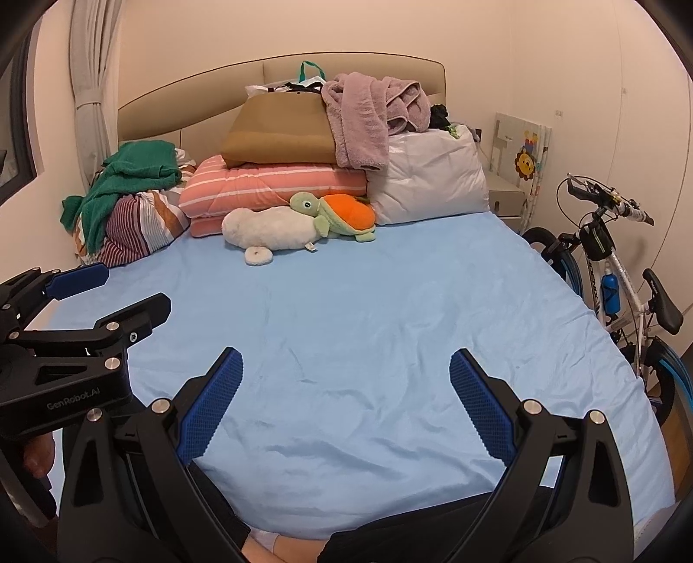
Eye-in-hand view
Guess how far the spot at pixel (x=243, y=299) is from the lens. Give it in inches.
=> 23.1 inches.
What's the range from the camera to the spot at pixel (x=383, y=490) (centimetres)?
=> 28.0 centimetres.
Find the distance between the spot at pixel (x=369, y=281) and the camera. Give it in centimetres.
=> 63.2 centimetres.
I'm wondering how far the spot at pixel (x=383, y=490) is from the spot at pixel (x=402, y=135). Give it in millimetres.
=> 879 millimetres.
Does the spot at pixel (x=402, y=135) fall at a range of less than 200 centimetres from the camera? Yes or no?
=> Yes.
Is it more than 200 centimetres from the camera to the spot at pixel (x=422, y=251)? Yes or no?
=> No.
